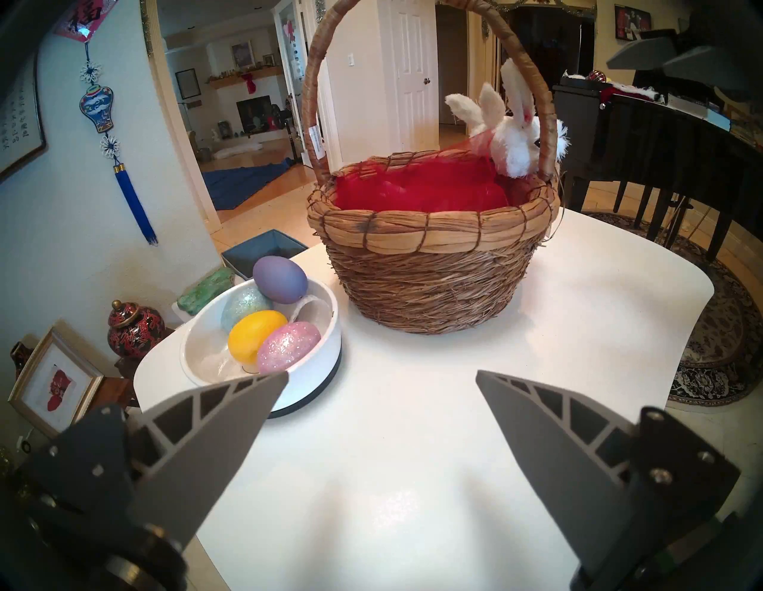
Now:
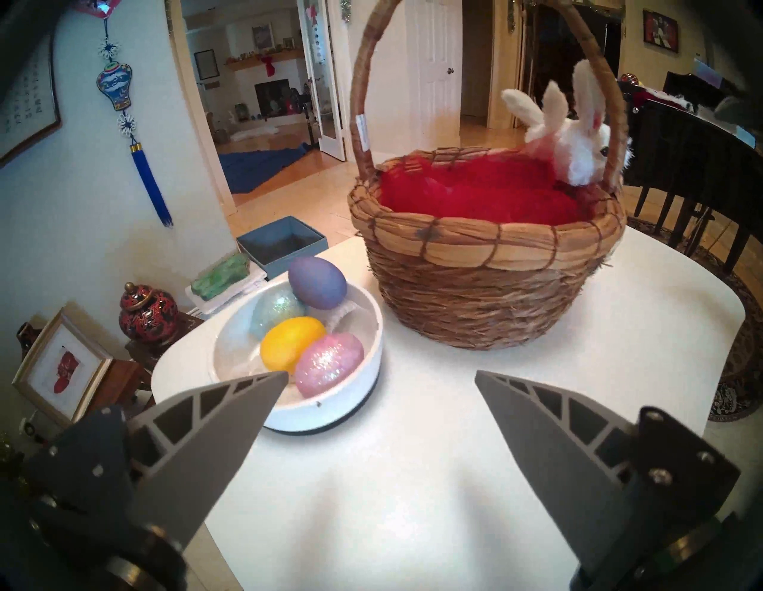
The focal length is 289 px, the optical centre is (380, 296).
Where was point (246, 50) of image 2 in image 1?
[227, 68]
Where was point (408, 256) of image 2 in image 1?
[354, 248]
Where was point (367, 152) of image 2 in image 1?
[323, 159]
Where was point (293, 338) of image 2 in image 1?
[256, 330]
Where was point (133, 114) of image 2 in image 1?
[115, 136]
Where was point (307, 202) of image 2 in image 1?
[291, 215]
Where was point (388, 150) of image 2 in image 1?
hidden
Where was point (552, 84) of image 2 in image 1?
[486, 85]
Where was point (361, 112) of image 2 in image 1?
[314, 124]
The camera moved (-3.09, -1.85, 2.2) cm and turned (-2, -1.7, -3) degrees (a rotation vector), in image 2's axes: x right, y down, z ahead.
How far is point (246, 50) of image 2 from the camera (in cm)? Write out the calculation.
In image 1: (227, 68)
Lens distortion: too large to triangulate
Depth ≈ 421.3 cm
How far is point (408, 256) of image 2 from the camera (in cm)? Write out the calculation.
In image 1: (354, 248)
Lens distortion: small
With the camera's turn undone = (354, 248) rotated by (2, 1.7, 3) degrees = (365, 237)
Disparity in x = 365 - 408 = -43 px
Pixels from centre = 365 - 380 = -15 px
Depth = (focal length · move right - pixels from centre · move ahead) / disparity = (289 · (-3.09) - (-15) · 2.2) / (-43) = (-893.01 - (-33)) / (-43) = -860.01 / (-43) = 20.0 cm
